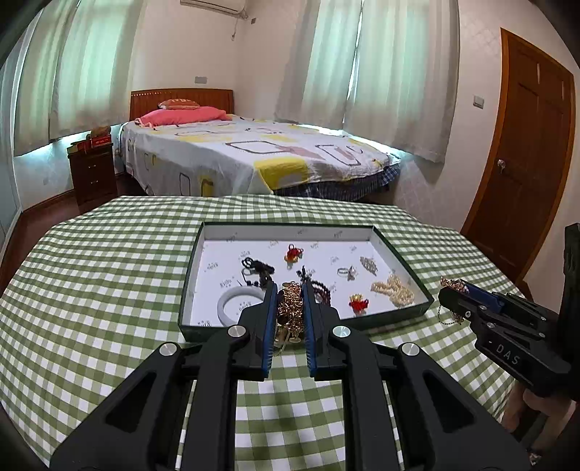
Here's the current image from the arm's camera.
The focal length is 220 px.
| depth reading for the surface at 351,247 | 17 in |
| the surface at 324,330 or the surface at 458,141 farther away | the surface at 458,141 |
| the surface at 324,330 ↔ the surface at 194,222 distance | 16 in |
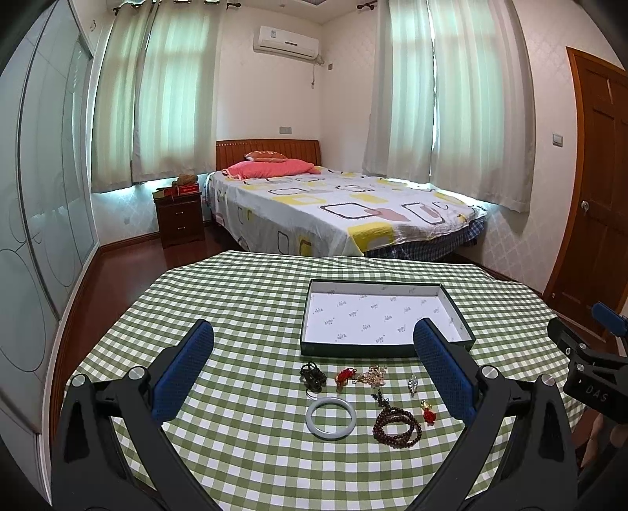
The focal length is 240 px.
| depth reading for the surface at 391,421 | 11 in |
| the surface at 378,404 or the surface at 261,205 farther away | the surface at 261,205 |
| the surface at 261,205 ↔ the surface at 287,414 distance | 45 in |
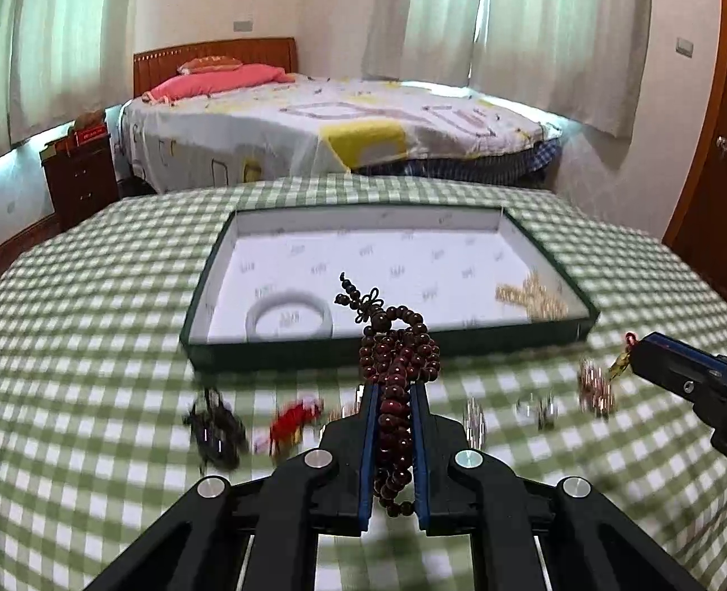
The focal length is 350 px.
| depth reading for the surface at 397,270 | 13 in |
| the surface at 484,44 or the surface at 298,198 farther away | the surface at 484,44 |
| the surface at 484,44 ↔ the surface at 397,270 distance | 71 in |
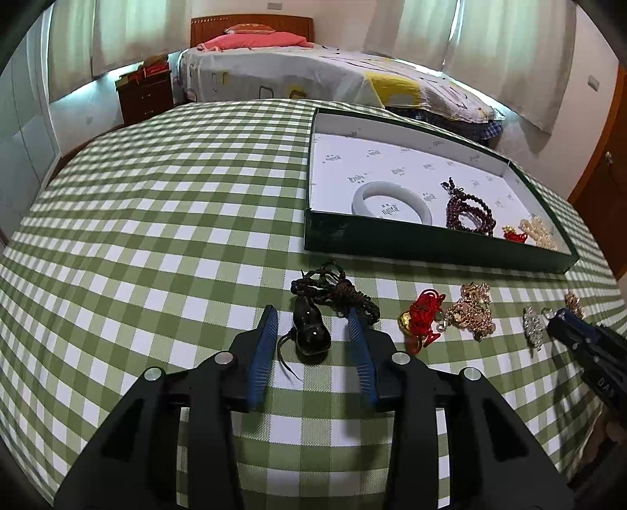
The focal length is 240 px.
| depth reading for the surface at 192,271 | 6 in |
| the surface at 151,325 or the surface at 403,284 farther away | the surface at 403,284 |
| the surface at 192,271 ↔ the surface at 197,341 distance | 2 in |
